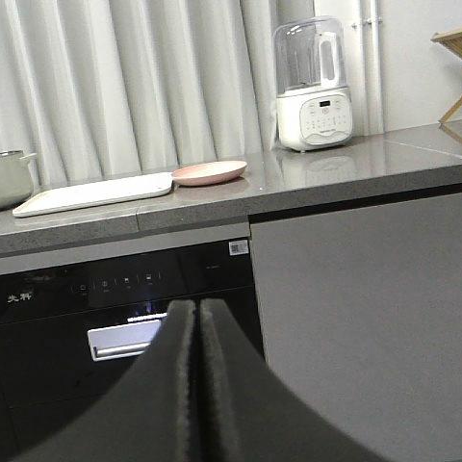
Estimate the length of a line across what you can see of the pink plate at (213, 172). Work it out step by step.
True size ≈ 18.3 cm
Edge pixels: (174, 180), (246, 167)
Size in the image = √((246 - 174)² + (180 - 167)²) = 73 px
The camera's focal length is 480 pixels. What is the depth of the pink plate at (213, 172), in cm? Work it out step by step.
Distance = focal length × true size / size in the image = 480 × 18.3 / 73 = 120.3 cm
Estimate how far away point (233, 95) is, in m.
1.56
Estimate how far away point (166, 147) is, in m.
1.58
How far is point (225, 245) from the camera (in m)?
1.00
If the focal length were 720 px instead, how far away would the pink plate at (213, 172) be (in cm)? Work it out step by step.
Distance = focal length × true size / size in the image = 720 × 18.3 / 73 = 180.5 cm
